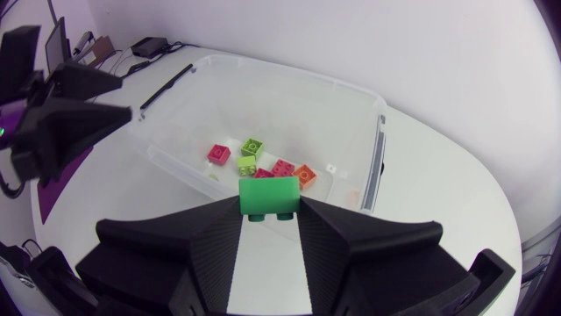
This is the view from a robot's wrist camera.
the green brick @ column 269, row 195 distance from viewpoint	10.0 centimetres.
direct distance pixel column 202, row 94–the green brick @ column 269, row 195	25.9 centimetres.
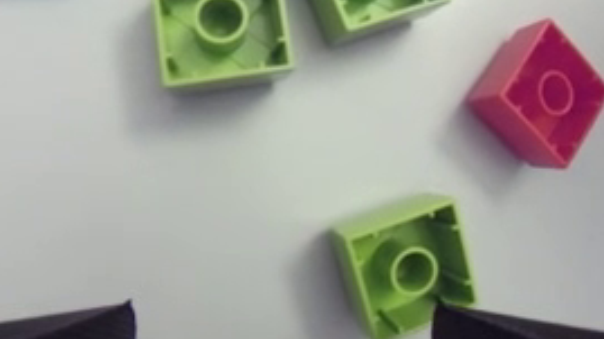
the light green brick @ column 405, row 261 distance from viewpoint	13.5 centimetres.
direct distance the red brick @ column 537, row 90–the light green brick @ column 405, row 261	6.2 centimetres.
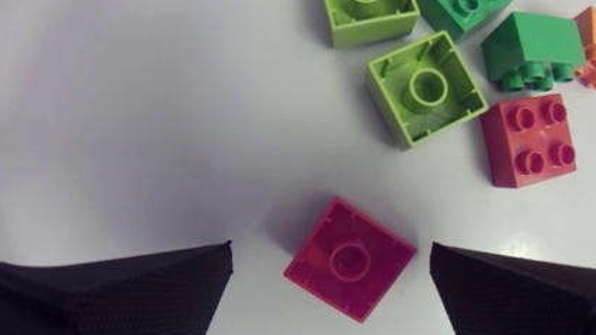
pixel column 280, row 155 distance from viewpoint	12.7 centimetres.
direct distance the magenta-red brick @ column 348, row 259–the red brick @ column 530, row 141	7.9 centimetres.
